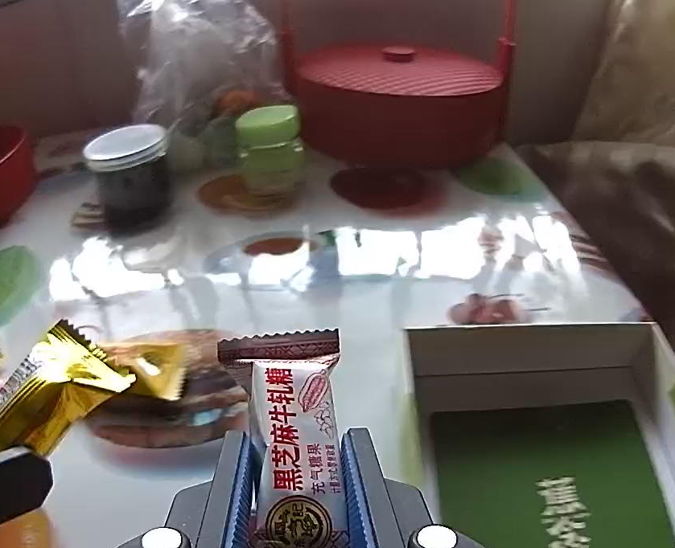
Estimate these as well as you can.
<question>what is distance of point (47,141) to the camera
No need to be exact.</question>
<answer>Approximately 549 millimeters.</answer>
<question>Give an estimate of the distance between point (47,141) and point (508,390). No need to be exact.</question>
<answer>Around 605 millimeters.</answer>
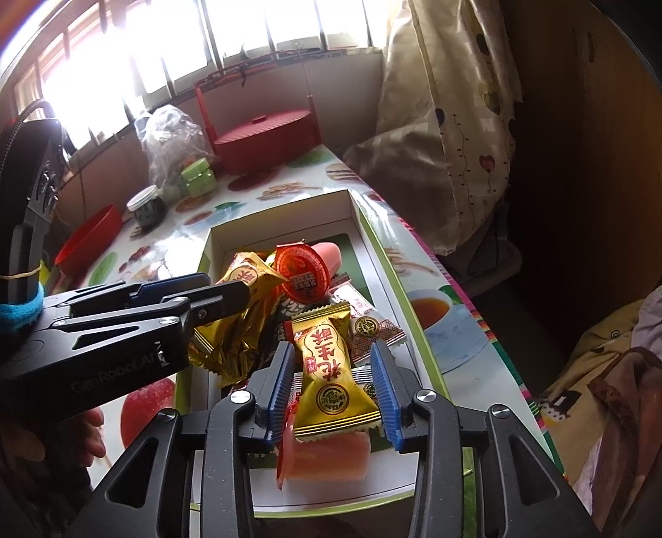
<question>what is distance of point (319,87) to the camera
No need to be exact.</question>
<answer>Approximately 529 millimeters.</answer>
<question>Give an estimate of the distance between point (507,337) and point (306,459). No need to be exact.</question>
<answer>Around 784 millimeters.</answer>
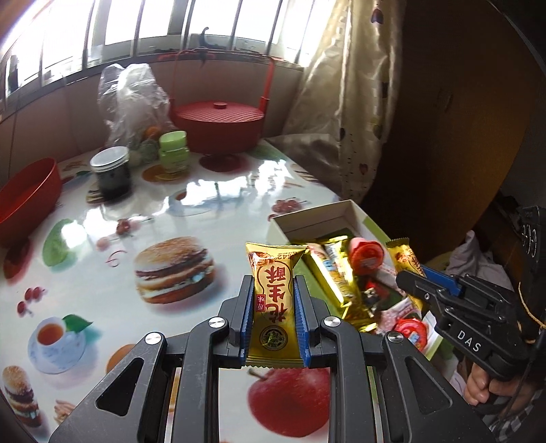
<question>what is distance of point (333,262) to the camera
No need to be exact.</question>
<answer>Approximately 235 millimeters.</answer>
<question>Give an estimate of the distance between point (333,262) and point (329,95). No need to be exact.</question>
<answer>Around 664 millimeters.</answer>
